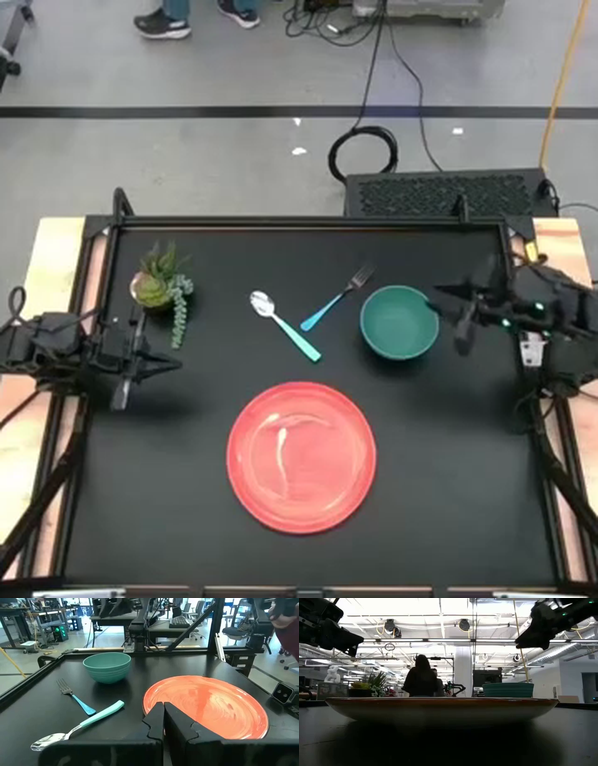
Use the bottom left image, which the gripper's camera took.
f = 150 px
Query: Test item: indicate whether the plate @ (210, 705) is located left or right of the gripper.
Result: right
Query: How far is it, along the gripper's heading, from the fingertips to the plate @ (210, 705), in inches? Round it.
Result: 9
